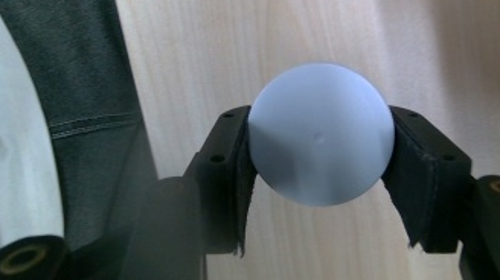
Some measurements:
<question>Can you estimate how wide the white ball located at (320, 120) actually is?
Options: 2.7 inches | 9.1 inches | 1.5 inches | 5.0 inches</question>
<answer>1.5 inches</answer>
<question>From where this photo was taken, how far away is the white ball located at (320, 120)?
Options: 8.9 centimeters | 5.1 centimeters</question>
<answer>8.9 centimeters</answer>
